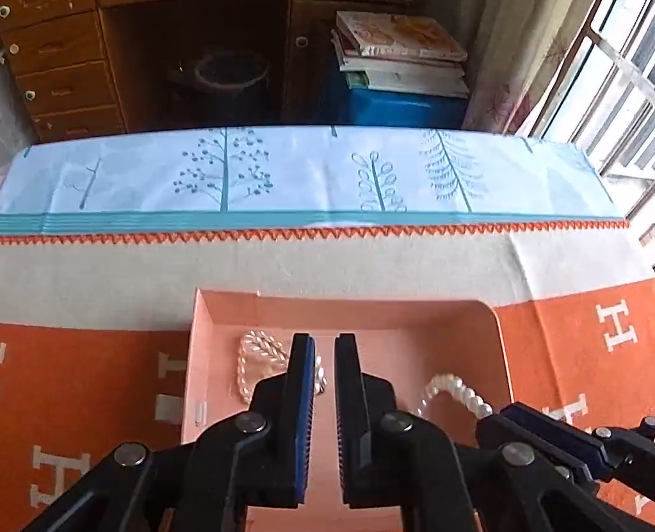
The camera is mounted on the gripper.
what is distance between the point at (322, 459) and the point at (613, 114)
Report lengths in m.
Best guess: 0.820 m.
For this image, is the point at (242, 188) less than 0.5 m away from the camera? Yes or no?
yes
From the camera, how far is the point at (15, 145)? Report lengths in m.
Close to 0.974 m.
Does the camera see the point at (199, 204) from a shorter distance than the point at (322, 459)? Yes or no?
no
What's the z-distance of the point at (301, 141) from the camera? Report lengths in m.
Roughly 0.353 m.
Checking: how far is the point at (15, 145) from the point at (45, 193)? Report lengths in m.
Approximately 1.103 m.
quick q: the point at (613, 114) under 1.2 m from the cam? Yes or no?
yes
